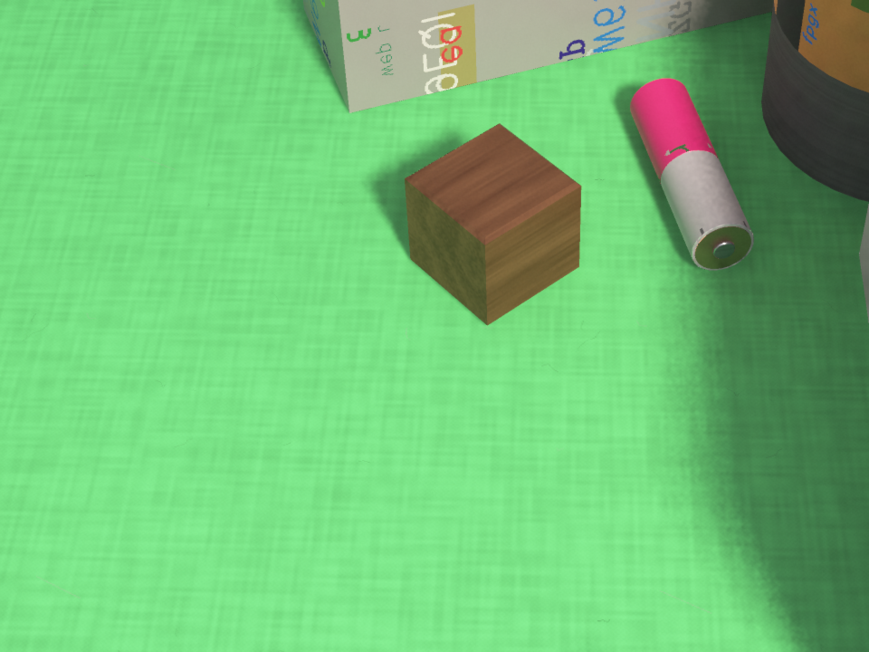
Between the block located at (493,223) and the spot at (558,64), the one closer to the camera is the block located at (493,223).
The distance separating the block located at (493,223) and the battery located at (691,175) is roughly 68mm.
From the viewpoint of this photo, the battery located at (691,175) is 513mm away.
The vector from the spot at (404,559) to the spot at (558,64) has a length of 196mm.
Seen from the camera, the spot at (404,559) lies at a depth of 449mm.
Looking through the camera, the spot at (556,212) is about 489mm away.
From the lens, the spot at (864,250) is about 505mm away.
